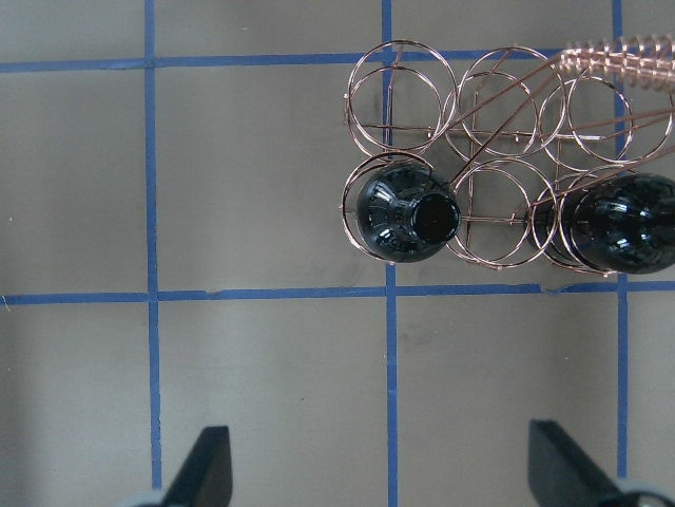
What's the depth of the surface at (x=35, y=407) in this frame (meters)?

0.503 m.

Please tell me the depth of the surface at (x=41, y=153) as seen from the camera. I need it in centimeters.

49.7 cm.

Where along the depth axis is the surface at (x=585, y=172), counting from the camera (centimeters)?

47.5 cm.

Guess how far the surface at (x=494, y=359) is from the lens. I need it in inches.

19.7 in.

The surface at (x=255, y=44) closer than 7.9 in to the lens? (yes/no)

No.

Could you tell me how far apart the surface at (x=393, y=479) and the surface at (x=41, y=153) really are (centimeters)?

48.9 cm.

